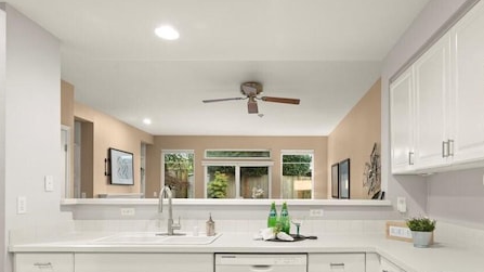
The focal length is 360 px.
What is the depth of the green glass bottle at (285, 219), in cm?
264.8
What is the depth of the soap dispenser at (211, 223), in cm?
277.9
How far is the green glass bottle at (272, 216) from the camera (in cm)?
272.3
